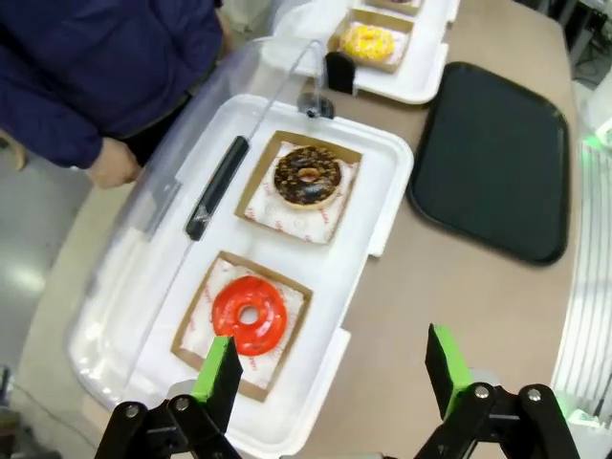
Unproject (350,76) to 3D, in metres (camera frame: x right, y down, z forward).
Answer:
(0.068, -0.245, 0.495)

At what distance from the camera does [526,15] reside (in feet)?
2.021

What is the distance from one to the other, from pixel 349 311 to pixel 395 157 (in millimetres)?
222

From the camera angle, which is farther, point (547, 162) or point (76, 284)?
point (76, 284)

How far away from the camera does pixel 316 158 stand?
45.2 cm

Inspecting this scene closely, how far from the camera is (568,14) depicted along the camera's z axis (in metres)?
1.074

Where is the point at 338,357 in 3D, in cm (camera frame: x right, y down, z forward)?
(3.7, 13.8, 37.3)

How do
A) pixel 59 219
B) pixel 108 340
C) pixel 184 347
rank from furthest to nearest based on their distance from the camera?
pixel 59 219
pixel 184 347
pixel 108 340

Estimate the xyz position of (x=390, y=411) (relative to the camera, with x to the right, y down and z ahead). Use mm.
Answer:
(101, 210, 368)

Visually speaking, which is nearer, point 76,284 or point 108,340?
point 108,340

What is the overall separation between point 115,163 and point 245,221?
0.270 m

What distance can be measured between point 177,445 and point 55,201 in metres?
1.995

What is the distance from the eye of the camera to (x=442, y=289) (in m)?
0.416

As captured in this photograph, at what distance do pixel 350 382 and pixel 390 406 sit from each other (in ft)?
0.191

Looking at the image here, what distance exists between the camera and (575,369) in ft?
1.543

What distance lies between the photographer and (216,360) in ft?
0.385

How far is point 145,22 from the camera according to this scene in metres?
0.413

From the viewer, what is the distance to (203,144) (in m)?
0.293

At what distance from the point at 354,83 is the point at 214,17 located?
302 mm

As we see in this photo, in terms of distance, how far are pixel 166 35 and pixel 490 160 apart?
0.550 m

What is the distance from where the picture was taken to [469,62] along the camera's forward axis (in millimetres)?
555

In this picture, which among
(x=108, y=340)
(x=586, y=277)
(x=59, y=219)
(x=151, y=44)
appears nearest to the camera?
(x=108, y=340)

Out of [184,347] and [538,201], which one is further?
[538,201]
